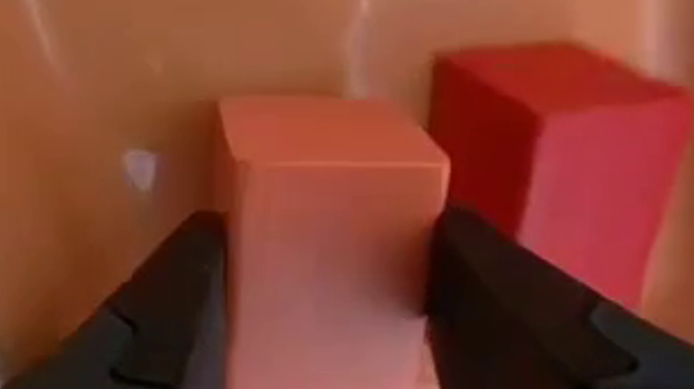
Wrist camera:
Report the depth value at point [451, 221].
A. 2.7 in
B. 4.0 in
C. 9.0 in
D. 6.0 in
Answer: B
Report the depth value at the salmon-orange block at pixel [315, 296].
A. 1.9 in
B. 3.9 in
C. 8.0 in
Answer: B
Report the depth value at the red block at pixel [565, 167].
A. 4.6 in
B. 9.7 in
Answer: A
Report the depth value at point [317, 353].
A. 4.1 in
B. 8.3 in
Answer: A
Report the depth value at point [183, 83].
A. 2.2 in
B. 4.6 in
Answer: B
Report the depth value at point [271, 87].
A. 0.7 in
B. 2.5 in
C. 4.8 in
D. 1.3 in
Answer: C
